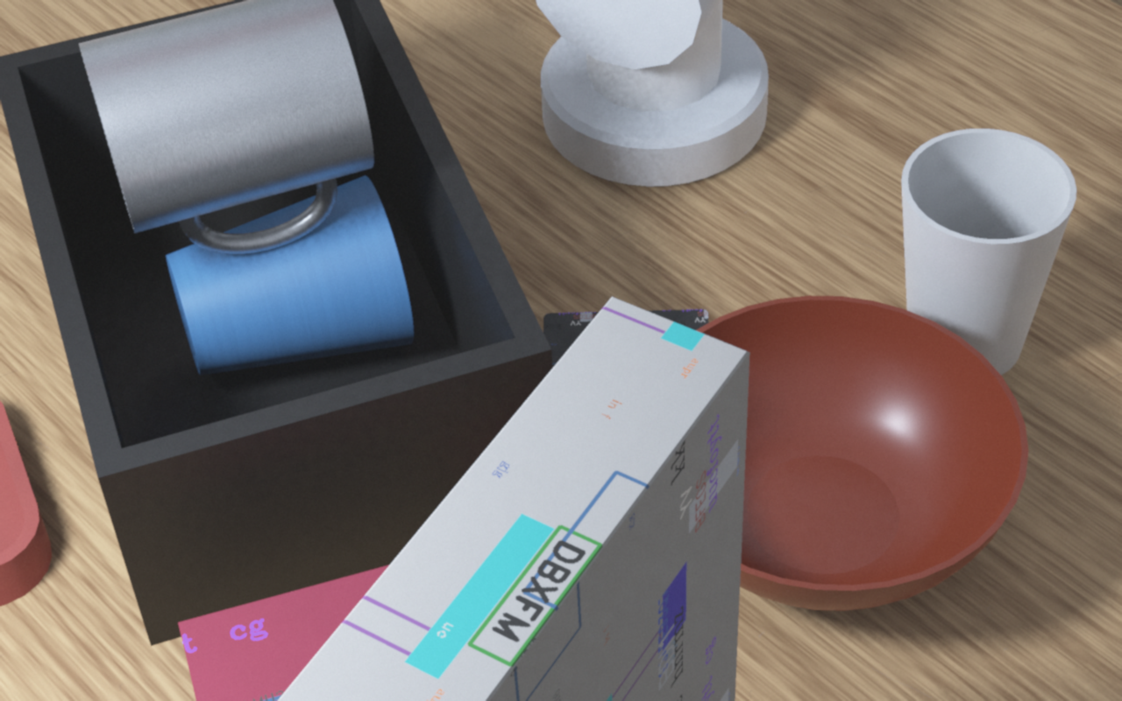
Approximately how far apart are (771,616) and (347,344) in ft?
0.823

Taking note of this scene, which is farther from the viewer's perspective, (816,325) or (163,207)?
(816,325)

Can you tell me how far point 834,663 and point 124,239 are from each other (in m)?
0.462

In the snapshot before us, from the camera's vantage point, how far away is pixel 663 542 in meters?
0.649

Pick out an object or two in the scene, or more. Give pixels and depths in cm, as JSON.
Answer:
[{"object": "mug", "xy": [231, 116], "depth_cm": 89.9}]

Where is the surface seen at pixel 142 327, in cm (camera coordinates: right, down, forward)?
(-22.0, -1.2, 107.2)

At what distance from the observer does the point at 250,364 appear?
3.316 feet

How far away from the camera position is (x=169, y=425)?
1.023 meters

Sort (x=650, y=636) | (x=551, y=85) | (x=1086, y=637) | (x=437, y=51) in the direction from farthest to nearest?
(x=437, y=51) > (x=551, y=85) > (x=1086, y=637) > (x=650, y=636)

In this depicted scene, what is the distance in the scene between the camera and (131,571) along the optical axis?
89.5 centimetres

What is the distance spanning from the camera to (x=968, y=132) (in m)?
0.995

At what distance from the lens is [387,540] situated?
0.940 meters

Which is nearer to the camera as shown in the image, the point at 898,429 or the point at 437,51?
the point at 898,429

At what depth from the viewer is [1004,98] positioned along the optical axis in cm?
117.7

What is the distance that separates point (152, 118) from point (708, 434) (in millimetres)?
355

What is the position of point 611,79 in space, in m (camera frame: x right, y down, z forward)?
(0.028, -0.149, 1.122)

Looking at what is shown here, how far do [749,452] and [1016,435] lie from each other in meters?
0.133

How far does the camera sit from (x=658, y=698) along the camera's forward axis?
70.7 cm
